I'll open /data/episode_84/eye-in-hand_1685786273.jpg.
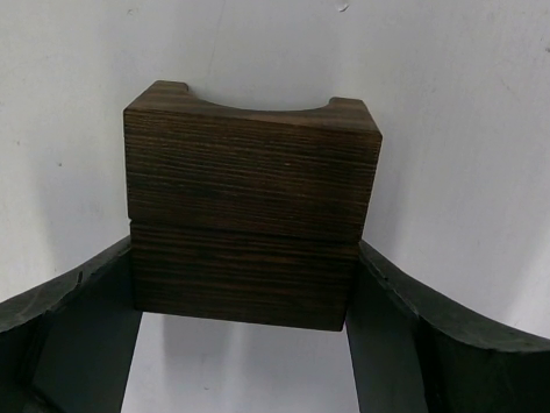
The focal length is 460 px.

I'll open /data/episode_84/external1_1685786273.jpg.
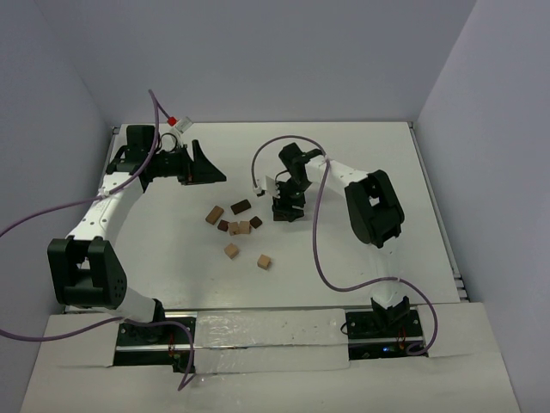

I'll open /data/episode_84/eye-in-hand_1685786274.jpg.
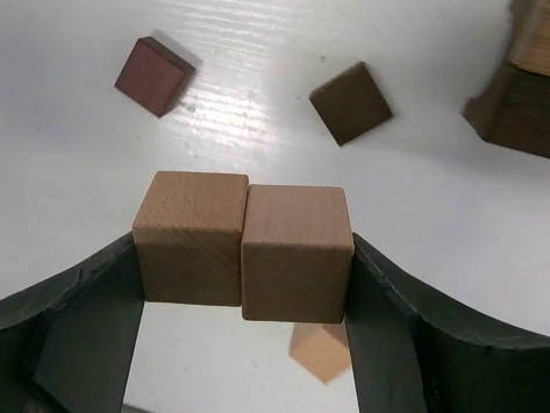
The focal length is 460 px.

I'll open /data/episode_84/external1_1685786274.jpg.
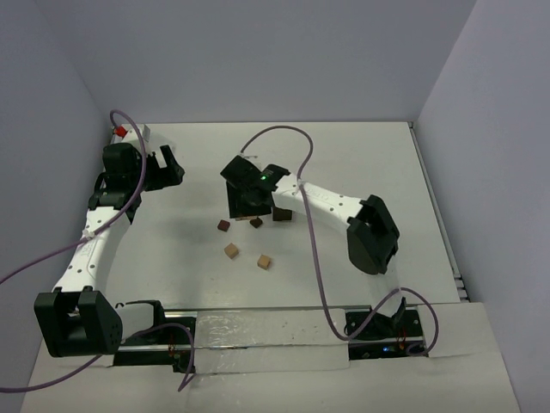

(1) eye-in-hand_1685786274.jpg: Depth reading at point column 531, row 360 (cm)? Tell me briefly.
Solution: Roughly 4.5 cm.
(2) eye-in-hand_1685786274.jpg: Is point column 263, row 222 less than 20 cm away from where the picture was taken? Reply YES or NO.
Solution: YES
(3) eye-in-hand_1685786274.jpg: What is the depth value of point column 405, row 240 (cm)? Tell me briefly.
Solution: About 25.5 cm.
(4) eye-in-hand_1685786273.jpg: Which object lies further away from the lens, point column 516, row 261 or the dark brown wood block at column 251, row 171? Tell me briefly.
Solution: The more distant is point column 516, row 261.
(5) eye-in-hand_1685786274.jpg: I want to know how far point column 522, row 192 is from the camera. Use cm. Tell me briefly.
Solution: It's about 23.3 cm away.
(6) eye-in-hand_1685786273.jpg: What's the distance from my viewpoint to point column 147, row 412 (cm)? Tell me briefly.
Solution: That's 19.3 cm.
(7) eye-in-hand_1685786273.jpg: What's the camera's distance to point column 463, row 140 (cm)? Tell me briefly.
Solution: About 13.2 cm.
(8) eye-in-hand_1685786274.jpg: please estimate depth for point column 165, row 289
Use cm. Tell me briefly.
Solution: Maybe 13.9 cm.
